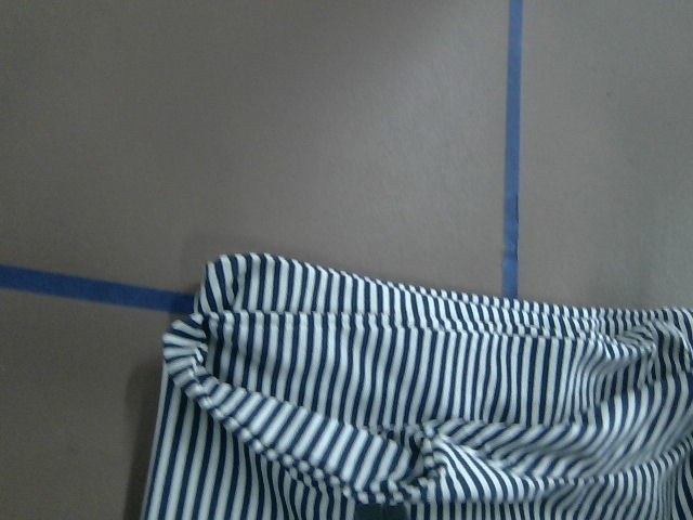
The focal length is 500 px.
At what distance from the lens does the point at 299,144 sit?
263 mm

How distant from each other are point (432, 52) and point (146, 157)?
0.177 meters

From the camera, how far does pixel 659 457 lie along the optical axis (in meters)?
0.271

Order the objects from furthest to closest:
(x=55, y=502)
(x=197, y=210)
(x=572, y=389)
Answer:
(x=572, y=389), (x=197, y=210), (x=55, y=502)

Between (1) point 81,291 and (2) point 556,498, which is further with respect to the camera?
(2) point 556,498

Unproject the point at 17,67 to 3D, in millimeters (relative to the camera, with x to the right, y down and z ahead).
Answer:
(-154, -91, 234)

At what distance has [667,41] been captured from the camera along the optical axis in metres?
0.367

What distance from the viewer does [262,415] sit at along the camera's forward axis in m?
0.212

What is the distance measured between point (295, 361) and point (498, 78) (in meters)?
0.217

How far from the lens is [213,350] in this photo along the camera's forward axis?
21.6cm

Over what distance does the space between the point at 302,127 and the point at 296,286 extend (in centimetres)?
9.0

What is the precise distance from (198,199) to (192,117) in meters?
0.044

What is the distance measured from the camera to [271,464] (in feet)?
0.687

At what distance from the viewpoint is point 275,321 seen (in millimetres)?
220

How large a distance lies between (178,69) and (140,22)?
1.25 inches

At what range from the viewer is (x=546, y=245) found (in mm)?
291

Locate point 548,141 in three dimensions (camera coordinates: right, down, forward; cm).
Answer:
(12.5, -7.5, 31.2)

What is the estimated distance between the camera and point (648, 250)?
0.313 m

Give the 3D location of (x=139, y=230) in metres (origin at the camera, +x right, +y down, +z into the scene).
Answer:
(-0.096, -0.015, 0.232)

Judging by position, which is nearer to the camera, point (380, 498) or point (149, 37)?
point (380, 498)

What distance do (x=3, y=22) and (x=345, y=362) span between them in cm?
22.8

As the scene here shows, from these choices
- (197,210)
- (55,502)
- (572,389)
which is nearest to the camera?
(55,502)
